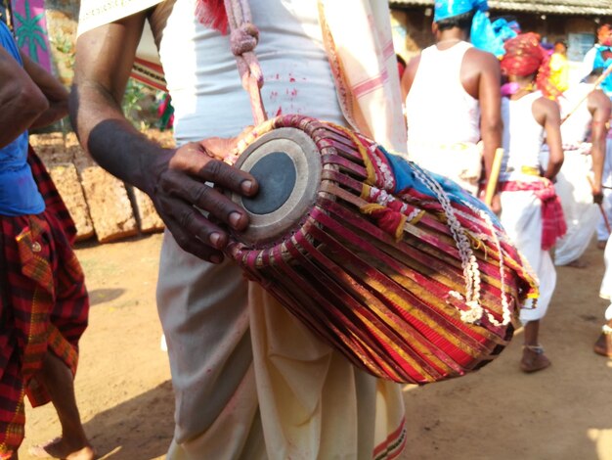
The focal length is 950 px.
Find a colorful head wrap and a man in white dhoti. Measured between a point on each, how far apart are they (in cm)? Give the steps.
Colorful head wrap: pixel (529, 62), depth ~ 464.5 cm
Man in white dhoti: pixel (528, 183), depth ~ 464.5 cm
Gap across the image ~ 59.1 cm
Depth gap = 464.5 - 464.5 = 0.0 cm
Total distance = sqrt(gap across the image**2 + depth gap**2) = sqrt(59.1**2 + 0.0**2) = 59.1 cm
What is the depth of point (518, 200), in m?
4.63
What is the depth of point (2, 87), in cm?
287.8
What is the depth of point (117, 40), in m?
2.60
